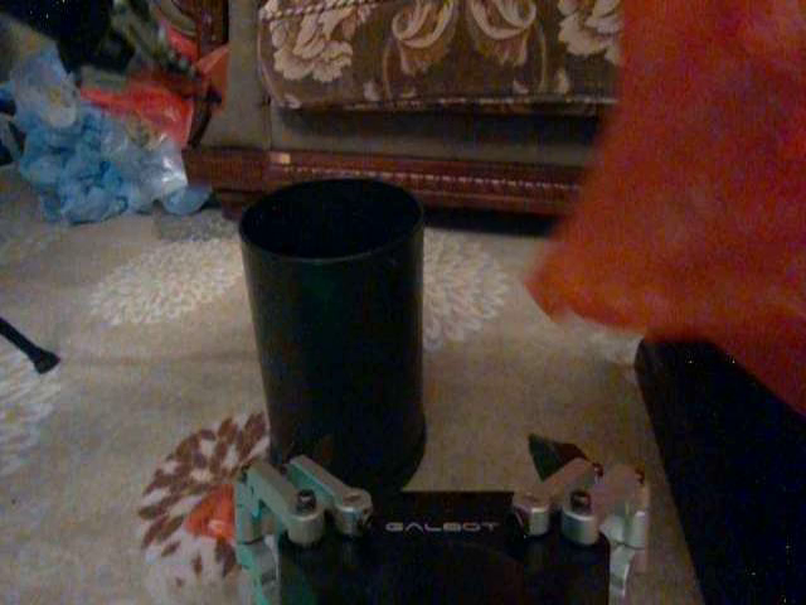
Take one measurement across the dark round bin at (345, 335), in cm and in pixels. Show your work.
Real size ≈ 19.1 cm
Edge pixels: (256, 337), (421, 335)
Size in pixels = √((421 − 256)² + (337 − 335)²) = 165 px
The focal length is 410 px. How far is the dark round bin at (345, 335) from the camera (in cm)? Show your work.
Depth = focal length × real size ÷ size in pixels = 410 × 19.1 ÷ 165 = 47.5 cm
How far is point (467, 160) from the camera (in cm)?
98.5
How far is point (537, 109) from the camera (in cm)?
84.1
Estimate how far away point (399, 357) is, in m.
0.476
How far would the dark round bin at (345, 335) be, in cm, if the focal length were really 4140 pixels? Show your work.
Depth = focal length × real size ÷ size in pixels = 4140 × 19.1 ÷ 165 = 479.2 cm
